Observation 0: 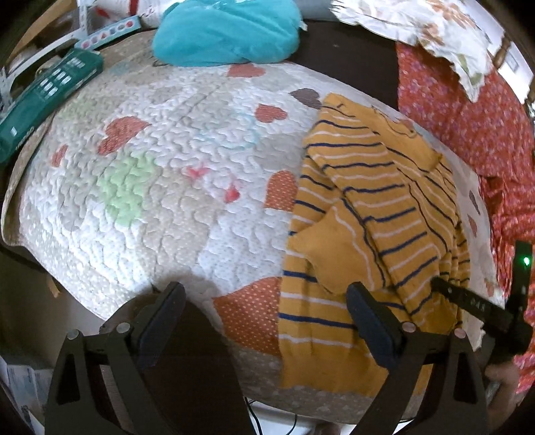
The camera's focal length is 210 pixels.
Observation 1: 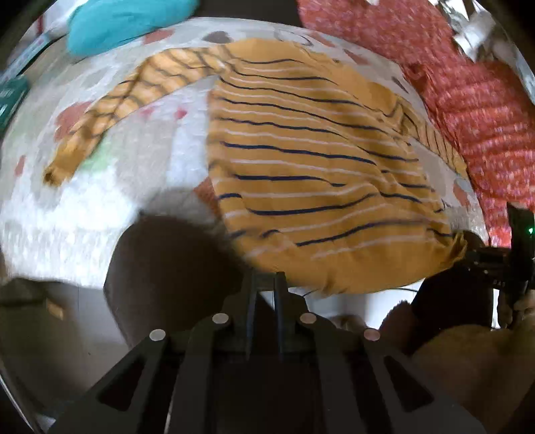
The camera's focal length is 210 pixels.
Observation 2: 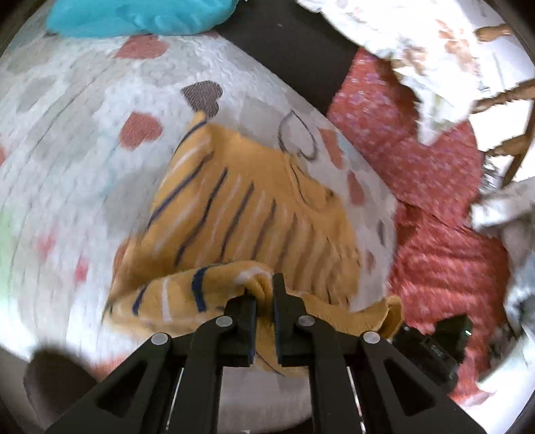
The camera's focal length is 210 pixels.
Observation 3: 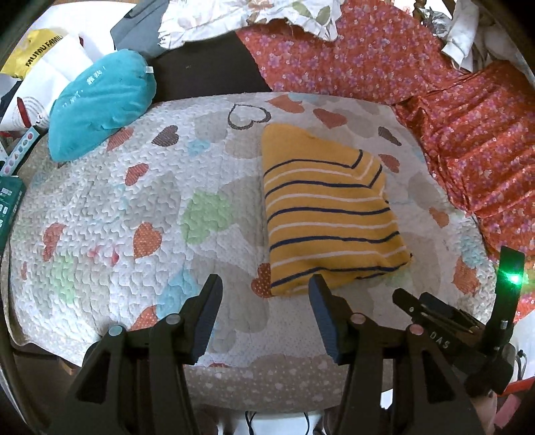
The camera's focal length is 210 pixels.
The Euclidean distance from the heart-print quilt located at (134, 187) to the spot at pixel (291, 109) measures 41.0 cm.
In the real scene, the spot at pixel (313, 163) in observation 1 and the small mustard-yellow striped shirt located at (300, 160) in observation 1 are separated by 1.5 cm, point to point.
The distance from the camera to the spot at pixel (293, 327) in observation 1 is 7.4 cm.
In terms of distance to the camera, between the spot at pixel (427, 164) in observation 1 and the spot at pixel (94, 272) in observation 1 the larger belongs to the spot at pixel (427, 164) in observation 1.
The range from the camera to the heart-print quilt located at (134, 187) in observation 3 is 33.4 cm.
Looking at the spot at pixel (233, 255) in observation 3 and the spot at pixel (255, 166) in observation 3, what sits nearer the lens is the spot at pixel (233, 255) in observation 3.
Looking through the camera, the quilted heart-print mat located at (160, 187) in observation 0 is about 21.6 cm away.
